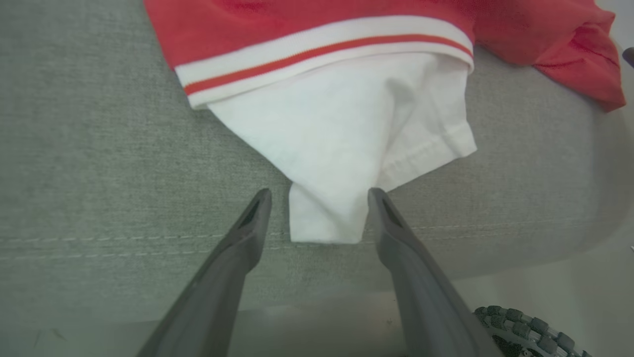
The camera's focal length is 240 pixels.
Tell me if the white sleeve at [346, 149] is beyond 10 inches from the camera.
no
Is it pixel [547, 155] or pixel [372, 147] that's closer to the camera?
pixel [372, 147]
From the camera's point of view, is pixel [388, 11] or pixel [141, 206] farther away?
pixel [388, 11]
Next, the distance between the white sleeve at [346, 149] and pixel [98, 166]. Report lengths in inches.
approximately 4.4 inches
Determine whether pixel [236, 134] is positioned at a distance of less than 6 inches from the camera.
yes
distance from camera to pixel [98, 166]? Report lengths in inches.
approximately 3.9 inches
